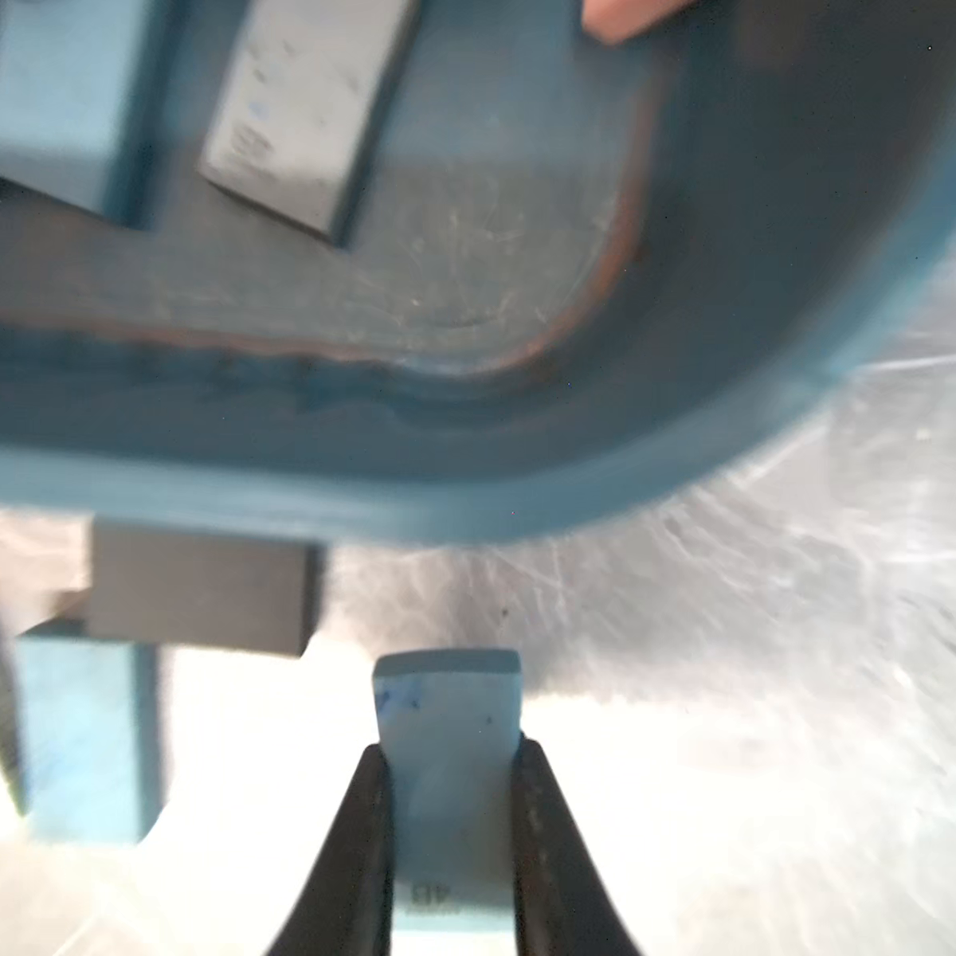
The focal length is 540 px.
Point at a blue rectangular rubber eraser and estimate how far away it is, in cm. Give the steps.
Position in the image: (88, 682)
Edges: (85, 637), (94, 842)
Span in pixels = √((94 − 85)² + (842 − 637)²) = 205 px
Real span ≈ 4.4 cm
Depth = focal length × real span ÷ span in pixels = 540 × 4.4 ÷ 205 = 11.6 cm
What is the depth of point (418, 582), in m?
0.118
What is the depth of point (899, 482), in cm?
11.3
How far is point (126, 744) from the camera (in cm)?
11.4
